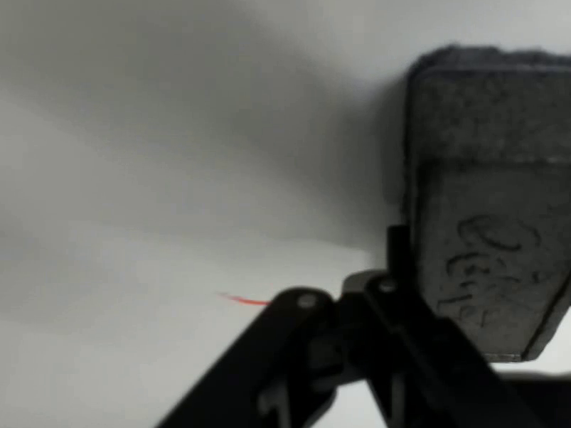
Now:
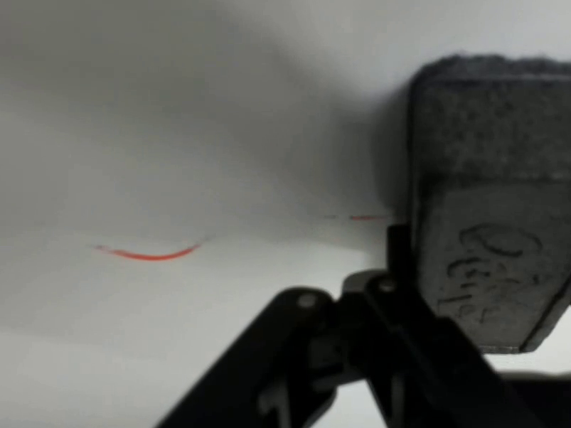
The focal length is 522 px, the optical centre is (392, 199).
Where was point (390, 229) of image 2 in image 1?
on the gripper
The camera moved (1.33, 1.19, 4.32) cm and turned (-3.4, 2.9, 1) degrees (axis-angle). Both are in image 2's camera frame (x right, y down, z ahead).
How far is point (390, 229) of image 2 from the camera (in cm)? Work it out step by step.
In image 1: it moves with the camera, so can't triangulate
Depth: about 15.8 cm
